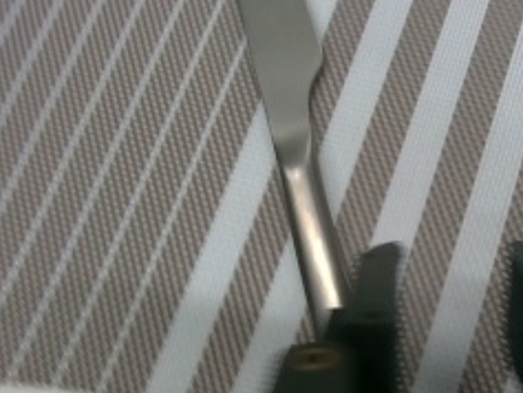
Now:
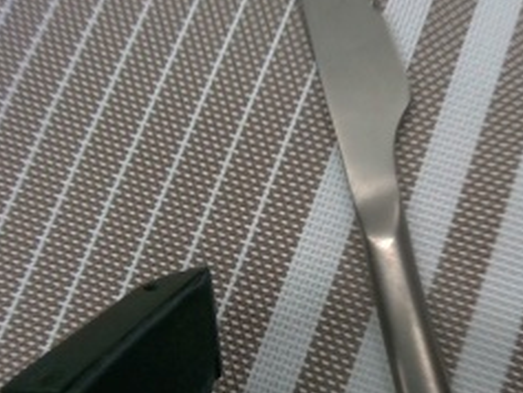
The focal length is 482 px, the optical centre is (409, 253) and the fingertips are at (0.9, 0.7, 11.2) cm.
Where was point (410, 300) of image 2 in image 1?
[318, 217]
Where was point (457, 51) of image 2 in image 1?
[360, 36]
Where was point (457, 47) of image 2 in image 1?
[360, 33]
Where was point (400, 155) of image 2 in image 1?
[314, 108]
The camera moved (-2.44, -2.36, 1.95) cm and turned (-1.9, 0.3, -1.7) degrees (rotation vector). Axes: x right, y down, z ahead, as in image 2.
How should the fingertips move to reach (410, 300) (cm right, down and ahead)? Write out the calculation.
In image 1: (318, 217)
Lens distortion: small
With the camera's turn undone = (318, 217) rotated by (1.9, -0.3, 1.7) degrees = (316, 198)
Parallax in y = 198 - 300 = -102 px
Pixels from centre = 198 - 253 = -55 px
Depth = (focal length * move down - pixels from centre * move ahead) / parallax = (482 * (-2.36) - (-55) * 1.95) / (-102) = (-1137.52 - (-107.25)) / (-102) = -1030.27 / (-102) = 10.1 cm
Right of the camera = (x - centre x) * depth / focal length = (410 - 409) * 10.1 / 482 = 0.0 cm
Down from the camera = (y - centre y) * depth / focal length = (300 - 253) * 10.1 / 482 = 1.0 cm
From the fingertips = (right, down, depth) - fingertips = (0.0, 1.0, 10.1) - (0.9, 0.7, 11.2) = (-0.9, 0.3, -1.1) cm
Between the fingers? yes
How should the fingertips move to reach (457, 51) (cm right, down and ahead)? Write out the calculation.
In image 1: (360, 36)
Lens distortion: small
With the camera's turn undone = (360, 36) rotated by (1.9, -0.3, 1.7) degrees = (363, 15)
Parallax in x = 363 - 457 = -94 px
Pixels from centre = 363 - 409 = -46 px
Depth = (focal length * move right - pixels from centre * move ahead) / parallax = (482 * (-2.44) - (-46) * 1.95) / (-94) = (-1176.08 - (-89.7)) / (-94) = -1086.38 / (-94) = 11.6 cm
Right of the camera = (x - centre x) * depth / focal length = (457 - 409) * 11.6 / 482 = 1.2 cm
Down from the camera = (y - centre y) * depth / focal length = (51 - 253) * 11.6 / 482 = -4.9 cm
From the fingertips = (right, down, depth) - fingertips = (1.2, -4.9, 11.6) - (0.9, 0.7, 11.2) = (0.3, -5.6, 0.4) cm
Between the fingers? no
